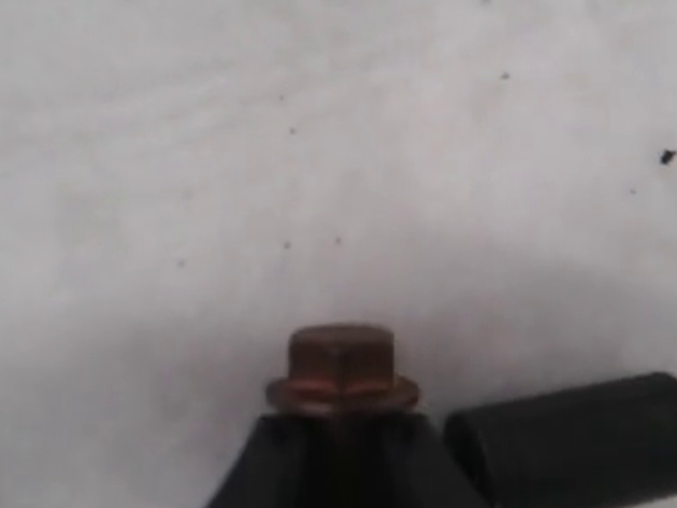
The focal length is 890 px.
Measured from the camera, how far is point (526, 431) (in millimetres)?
126

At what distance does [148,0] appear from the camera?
4.95 inches

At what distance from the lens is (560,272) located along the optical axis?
139 mm

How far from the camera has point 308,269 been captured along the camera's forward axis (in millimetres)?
130

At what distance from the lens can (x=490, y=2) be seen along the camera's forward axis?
0.138m

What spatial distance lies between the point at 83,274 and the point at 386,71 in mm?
53

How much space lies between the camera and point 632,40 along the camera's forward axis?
143mm

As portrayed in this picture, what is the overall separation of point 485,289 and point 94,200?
0.059 metres

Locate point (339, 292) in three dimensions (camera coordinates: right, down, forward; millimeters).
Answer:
(0, 6, 131)

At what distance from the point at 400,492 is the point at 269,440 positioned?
0.019 meters

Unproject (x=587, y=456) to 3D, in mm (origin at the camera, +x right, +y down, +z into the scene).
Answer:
(35, 28, 126)

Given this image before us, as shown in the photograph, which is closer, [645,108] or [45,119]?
[45,119]

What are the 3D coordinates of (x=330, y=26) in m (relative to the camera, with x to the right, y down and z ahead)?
(-0.001, -0.034, 0.132)

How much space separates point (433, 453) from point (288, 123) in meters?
0.053

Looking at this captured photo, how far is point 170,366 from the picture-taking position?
4.95 inches

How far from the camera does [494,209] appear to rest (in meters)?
0.137

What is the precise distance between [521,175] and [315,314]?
0.039 m

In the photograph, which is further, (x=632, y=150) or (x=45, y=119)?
(x=632, y=150)

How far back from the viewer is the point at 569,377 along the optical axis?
0.139m
